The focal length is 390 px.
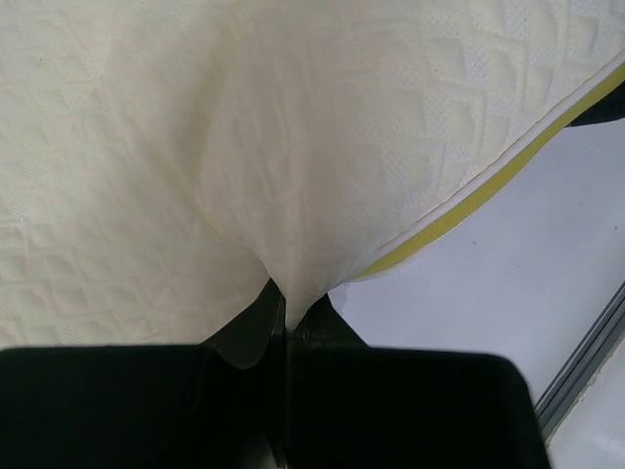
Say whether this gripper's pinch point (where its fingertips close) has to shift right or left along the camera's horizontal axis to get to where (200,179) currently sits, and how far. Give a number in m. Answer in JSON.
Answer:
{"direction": "left", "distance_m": 0.058}

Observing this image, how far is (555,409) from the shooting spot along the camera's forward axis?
1.394 feet

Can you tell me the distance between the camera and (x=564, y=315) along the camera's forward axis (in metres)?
0.415

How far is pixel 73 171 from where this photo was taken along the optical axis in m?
0.235

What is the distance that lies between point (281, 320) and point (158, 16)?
213mm

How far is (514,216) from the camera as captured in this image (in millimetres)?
372

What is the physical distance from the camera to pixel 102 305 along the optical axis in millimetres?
243

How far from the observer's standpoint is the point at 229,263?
229 mm

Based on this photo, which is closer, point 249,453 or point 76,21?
point 249,453

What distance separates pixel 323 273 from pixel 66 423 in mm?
96

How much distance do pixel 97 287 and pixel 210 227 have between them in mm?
87

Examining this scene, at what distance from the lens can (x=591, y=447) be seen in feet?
1.464

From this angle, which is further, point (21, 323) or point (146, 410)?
point (21, 323)

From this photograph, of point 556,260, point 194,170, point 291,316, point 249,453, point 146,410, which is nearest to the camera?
point 146,410

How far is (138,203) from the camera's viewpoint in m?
0.236

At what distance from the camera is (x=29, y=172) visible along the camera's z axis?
0.765ft

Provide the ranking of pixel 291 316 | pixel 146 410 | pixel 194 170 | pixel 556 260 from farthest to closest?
pixel 556 260
pixel 194 170
pixel 291 316
pixel 146 410

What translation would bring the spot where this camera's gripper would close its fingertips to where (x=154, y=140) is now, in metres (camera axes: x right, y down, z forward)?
(-0.088, -0.075, 0.079)

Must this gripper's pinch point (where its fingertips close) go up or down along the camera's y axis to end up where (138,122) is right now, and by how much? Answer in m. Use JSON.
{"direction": "up", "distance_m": 0.086}

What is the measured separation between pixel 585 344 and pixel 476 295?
17.6cm

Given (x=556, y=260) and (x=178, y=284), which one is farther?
(x=556, y=260)

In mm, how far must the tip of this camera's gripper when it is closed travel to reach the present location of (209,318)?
114

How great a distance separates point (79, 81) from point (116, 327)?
15.3 centimetres

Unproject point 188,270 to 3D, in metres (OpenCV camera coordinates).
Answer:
(-0.076, 0.020, 0.236)

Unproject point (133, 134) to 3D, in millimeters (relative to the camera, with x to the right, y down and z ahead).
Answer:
(-108, -63, 230)

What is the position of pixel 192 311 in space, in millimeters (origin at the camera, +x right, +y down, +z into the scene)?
(-75, 46, 241)

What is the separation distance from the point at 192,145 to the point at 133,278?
3.65 inches
